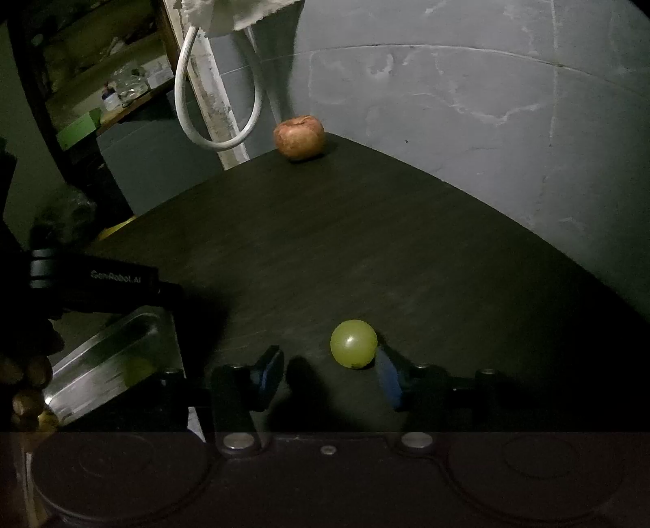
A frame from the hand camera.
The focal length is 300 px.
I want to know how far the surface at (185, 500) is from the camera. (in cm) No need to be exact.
3 cm
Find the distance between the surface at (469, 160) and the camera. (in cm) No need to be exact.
25 cm
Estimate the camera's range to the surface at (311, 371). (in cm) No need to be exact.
17 cm
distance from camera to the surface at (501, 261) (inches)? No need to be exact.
8 in
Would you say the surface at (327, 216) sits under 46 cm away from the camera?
yes
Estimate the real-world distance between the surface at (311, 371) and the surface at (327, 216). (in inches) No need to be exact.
6 in
